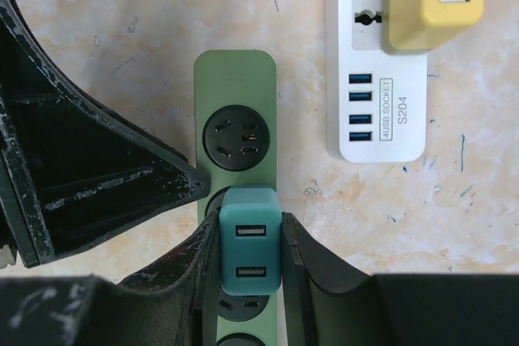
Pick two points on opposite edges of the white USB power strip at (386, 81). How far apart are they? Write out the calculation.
Physical span ≈ 5.3 cm
Edges: (327, 81), (426, 81)
Span in the image = 426 − 327 = 99 px
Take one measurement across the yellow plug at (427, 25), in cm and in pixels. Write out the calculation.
Physical span ≈ 3.9 cm
Edges: (387, 25), (473, 25)
Span in the image = 473 − 387 = 86 px
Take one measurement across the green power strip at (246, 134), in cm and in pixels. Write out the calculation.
Physical span ≈ 4.4 cm
Edges: (196, 136), (275, 134)
Span in the image = √((275 − 196)² + (136 − 134)²) = 79 px
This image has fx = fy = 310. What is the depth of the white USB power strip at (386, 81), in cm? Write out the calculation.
Distance from the camera = focal length × physical span ÷ span in the image = 310 × 5.3 ÷ 99 = 16.6 cm
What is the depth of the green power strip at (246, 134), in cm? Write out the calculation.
Distance from the camera = focal length × physical span ÷ span in the image = 310 × 4.4 ÷ 79 = 17.3 cm
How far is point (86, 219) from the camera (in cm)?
13.5
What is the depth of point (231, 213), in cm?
12.6
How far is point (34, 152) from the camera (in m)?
0.115
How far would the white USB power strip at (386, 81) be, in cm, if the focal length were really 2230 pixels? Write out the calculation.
Distance from the camera = focal length × physical span ÷ span in the image = 2230 × 5.3 ÷ 99 = 119.4 cm
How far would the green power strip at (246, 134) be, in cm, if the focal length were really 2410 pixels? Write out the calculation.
Distance from the camera = focal length × physical span ÷ span in the image = 2410 × 4.4 ÷ 79 = 134.2 cm
